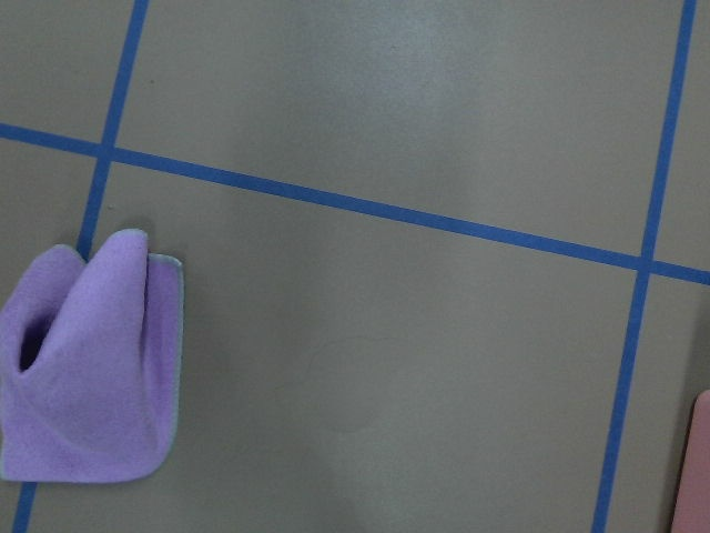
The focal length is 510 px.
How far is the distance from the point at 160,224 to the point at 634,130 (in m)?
0.352

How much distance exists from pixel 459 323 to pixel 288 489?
168 millimetres

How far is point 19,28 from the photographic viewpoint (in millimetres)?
364

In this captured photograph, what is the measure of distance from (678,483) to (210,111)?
43.4 centimetres

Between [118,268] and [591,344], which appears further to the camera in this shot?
[591,344]

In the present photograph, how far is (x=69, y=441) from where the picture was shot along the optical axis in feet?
1.019

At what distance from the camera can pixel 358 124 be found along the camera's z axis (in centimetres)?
37.1

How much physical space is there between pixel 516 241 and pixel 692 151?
5.94 inches

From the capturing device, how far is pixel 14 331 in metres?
0.266

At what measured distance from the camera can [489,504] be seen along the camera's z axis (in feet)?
1.202

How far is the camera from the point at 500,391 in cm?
36.9

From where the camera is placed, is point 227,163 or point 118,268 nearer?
point 118,268

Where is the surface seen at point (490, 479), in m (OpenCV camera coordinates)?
(0.096, 0.153, 0.367)

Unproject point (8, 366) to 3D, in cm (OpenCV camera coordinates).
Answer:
(-17.5, 5.1, 25.7)

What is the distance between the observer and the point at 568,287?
37.4 centimetres

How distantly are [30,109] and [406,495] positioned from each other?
15.05 inches

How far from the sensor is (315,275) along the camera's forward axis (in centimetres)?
36.7

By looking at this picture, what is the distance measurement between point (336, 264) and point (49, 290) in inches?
7.05

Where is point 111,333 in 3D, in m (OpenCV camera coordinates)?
(-0.142, 0.040, 0.297)

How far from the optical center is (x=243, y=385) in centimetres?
36.2

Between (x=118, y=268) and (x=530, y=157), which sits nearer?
(x=118, y=268)
